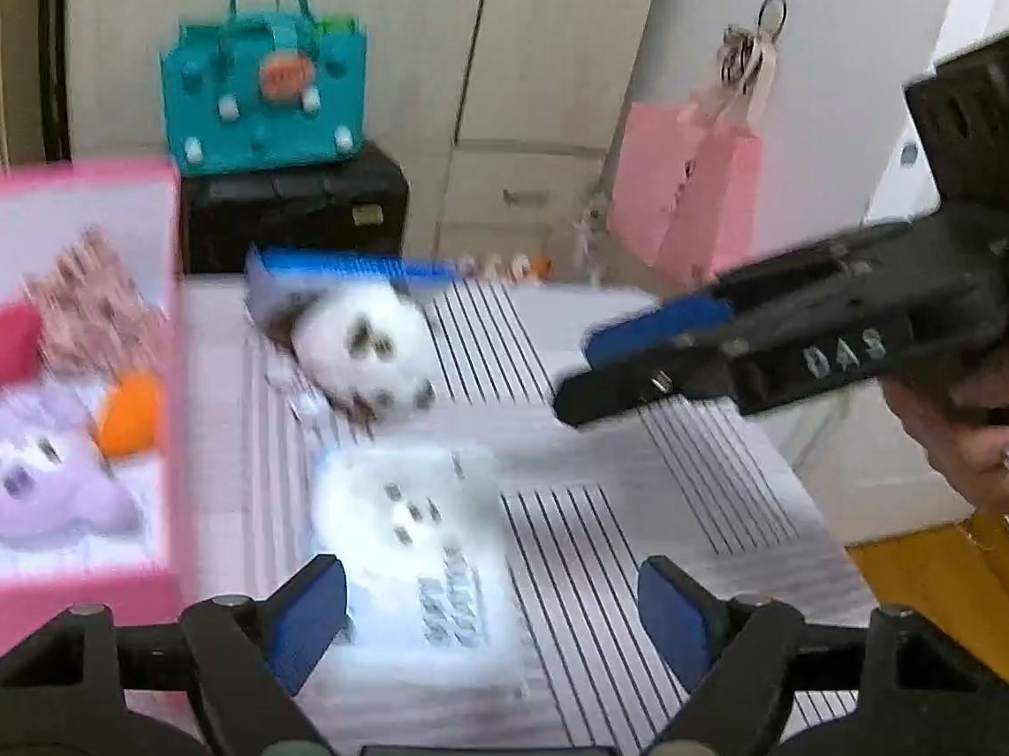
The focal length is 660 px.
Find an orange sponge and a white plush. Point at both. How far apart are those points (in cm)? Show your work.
Orange sponge: pixel (130, 416), depth ≈ 30.6 cm
White plush: pixel (366, 344), depth ≈ 34.0 cm
Difference across the image ≈ 12.7 cm
Depth difference = 34.0 - 30.6 = 3.4 cm
Distance = √(difference across the image² + depth difference²) = √(12.7² + 3.4²) = 13.1 cm
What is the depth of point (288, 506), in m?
0.328
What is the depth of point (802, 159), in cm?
83.8
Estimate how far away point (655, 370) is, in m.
0.195
